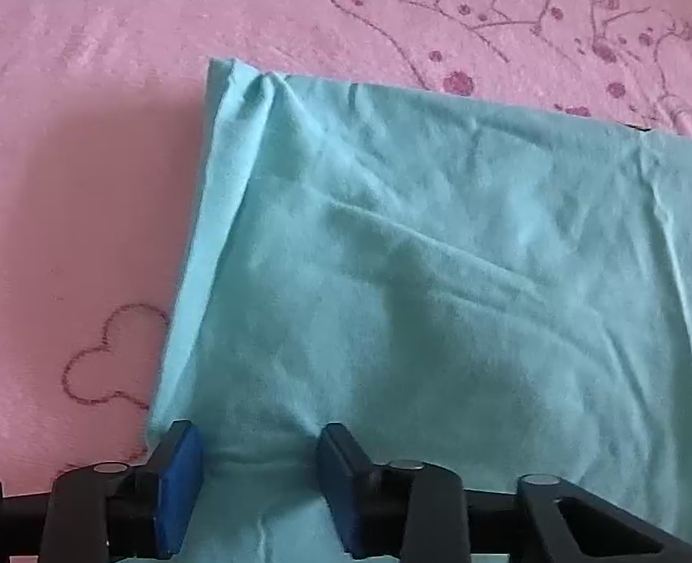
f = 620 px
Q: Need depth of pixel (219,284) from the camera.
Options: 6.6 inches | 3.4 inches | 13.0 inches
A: 6.6 inches
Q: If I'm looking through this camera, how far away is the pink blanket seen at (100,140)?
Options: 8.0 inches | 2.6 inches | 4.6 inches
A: 8.0 inches
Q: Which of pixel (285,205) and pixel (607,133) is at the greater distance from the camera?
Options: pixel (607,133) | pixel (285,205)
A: pixel (607,133)
